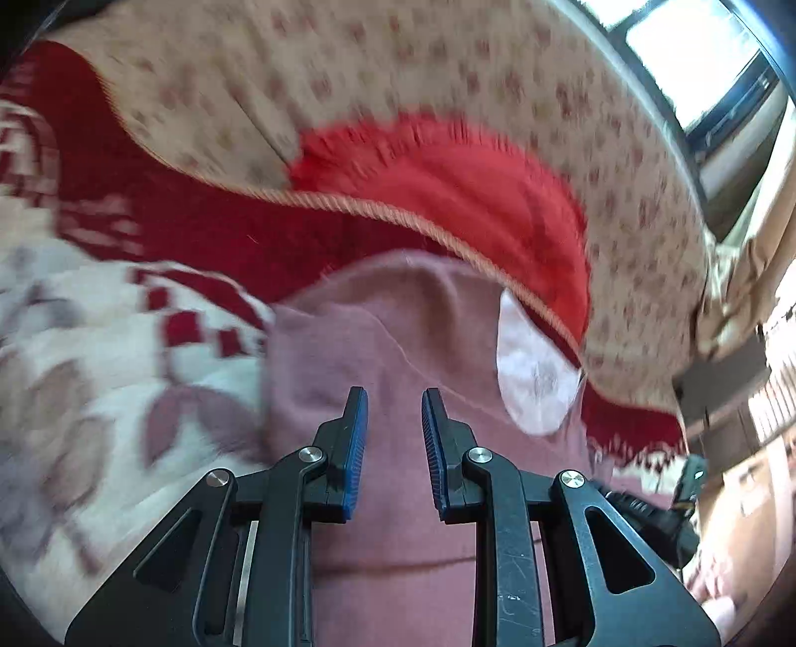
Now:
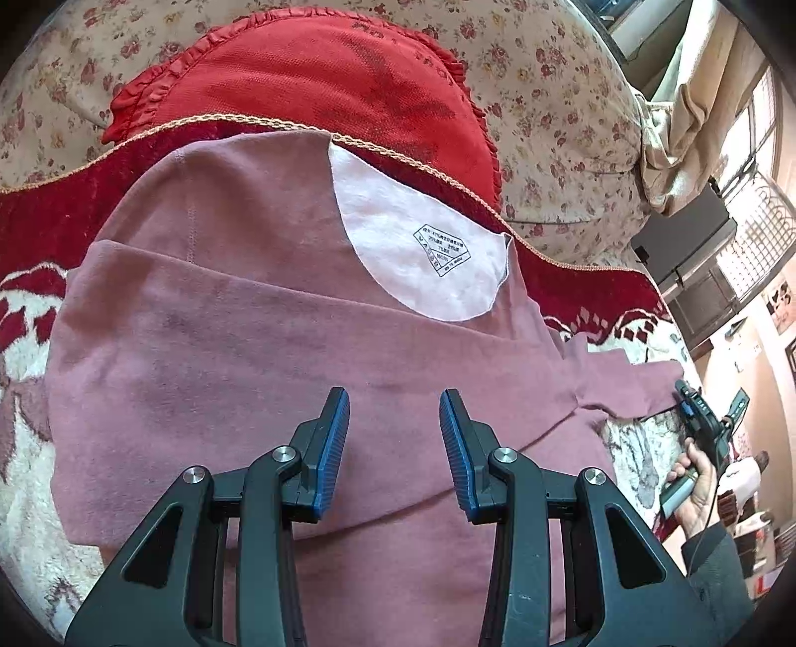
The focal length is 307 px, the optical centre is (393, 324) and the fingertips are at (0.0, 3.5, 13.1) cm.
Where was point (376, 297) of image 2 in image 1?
[498, 410]
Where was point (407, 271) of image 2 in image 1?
[520, 394]
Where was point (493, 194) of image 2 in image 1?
[580, 336]
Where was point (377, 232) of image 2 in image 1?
[513, 363]
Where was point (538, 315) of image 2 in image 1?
[583, 435]
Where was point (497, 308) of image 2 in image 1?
[561, 427]
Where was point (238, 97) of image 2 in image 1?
[437, 214]
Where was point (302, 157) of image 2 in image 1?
[486, 298]
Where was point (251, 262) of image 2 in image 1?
[432, 364]
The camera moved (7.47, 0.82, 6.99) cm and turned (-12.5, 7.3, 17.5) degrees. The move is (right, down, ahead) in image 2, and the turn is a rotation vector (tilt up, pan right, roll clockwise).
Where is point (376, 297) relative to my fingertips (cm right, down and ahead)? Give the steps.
Same point in image 1: (498, 410)
Lens distortion: too large to triangulate
Depth by eye: about 18.2 cm
Right of the camera = (x - centre x) * depth / focal length = (376 - 393) * 18.2 / 307 = -1.0 cm
Down from the camera = (y - centre y) * depth / focal length = (297 - 324) * 18.2 / 307 = -1.6 cm
From the fingertips = (right, down, depth) - fingertips = (-1.0, -1.6, 18.2) - (0.0, 3.5, 13.1) = (-1.0, -5.1, 5.1) cm
Between the fingers? no
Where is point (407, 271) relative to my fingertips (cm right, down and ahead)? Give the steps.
Same point in image 1: (520, 394)
Lens distortion: too large to triangulate
Depth by eye: about 19.4 cm
Right of the camera = (x - centre x) * depth / focal length = (407 - 393) * 19.4 / 307 = 0.9 cm
Down from the camera = (y - centre y) * depth / focal length = (271 - 324) * 19.4 / 307 = -3.3 cm
From the fingertips = (right, down, depth) - fingertips = (0.9, -3.3, 19.4) - (0.0, 3.5, 13.1) = (0.9, -6.8, 6.3) cm
Between the fingers? no
